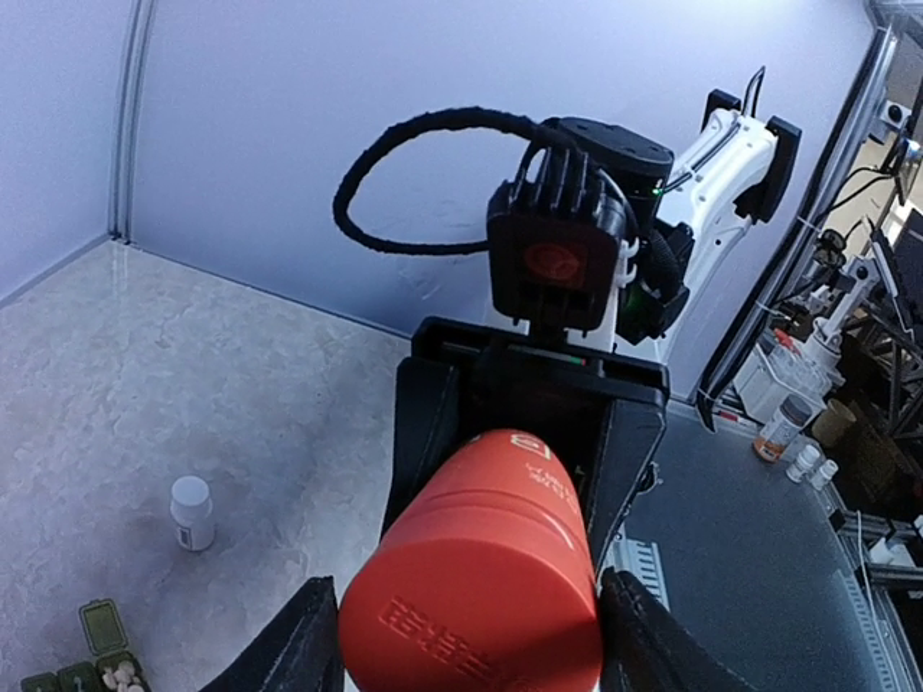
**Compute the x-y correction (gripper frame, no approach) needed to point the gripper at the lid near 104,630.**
left: 9.5 in and down: 7.5 in

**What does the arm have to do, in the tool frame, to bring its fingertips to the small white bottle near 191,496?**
left: 7.8 in, down: 6.0 in and forward: 7.1 in

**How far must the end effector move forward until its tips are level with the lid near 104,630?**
roughly 3.0 in

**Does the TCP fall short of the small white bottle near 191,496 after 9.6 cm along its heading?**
yes

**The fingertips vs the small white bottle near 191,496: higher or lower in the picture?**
lower

